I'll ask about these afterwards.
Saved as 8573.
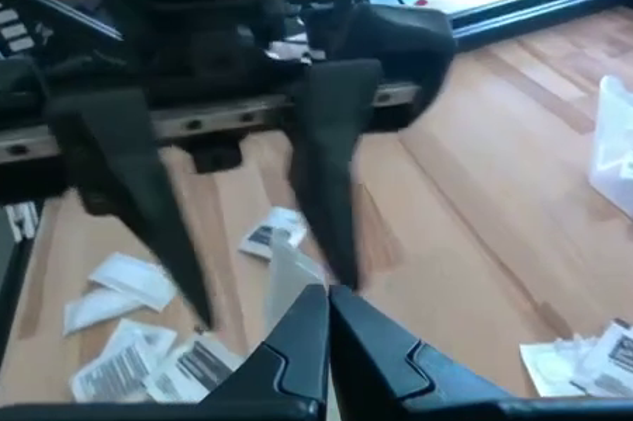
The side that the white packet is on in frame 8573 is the left.
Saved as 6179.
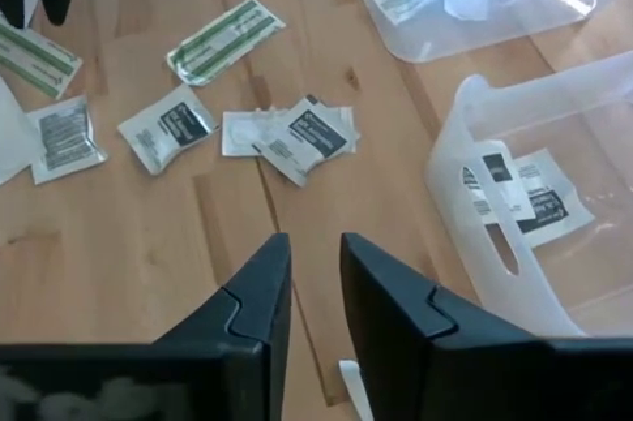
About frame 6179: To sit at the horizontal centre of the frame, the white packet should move right.
